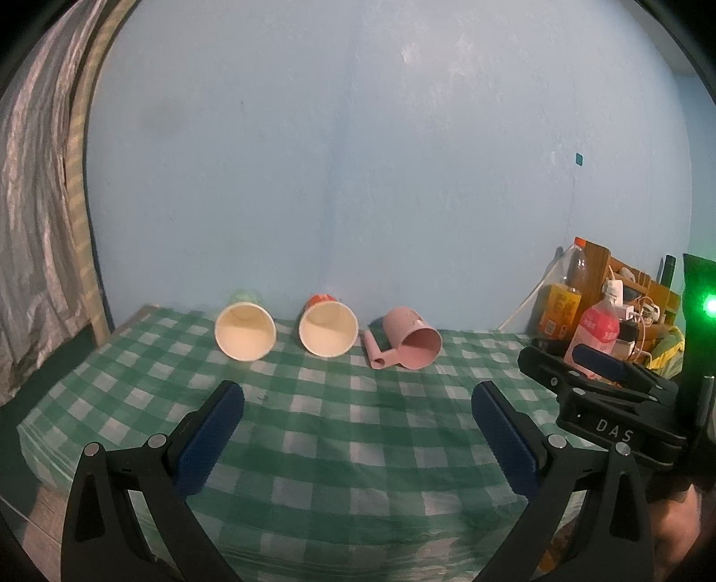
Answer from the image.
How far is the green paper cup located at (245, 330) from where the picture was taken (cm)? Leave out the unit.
39.4
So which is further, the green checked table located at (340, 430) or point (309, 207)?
point (309, 207)
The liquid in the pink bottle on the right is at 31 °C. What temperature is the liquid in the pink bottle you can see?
The liquid in the pink bottle is at 31 °C.
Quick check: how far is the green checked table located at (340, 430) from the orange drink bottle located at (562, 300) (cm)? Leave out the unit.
55.2
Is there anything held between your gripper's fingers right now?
No, my gripper's fingers are open with nothing between them.
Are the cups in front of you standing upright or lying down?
Lying on their sides
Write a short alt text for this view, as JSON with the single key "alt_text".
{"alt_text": "Cups on a green and white checked cloth in front of a pale blue wall"}
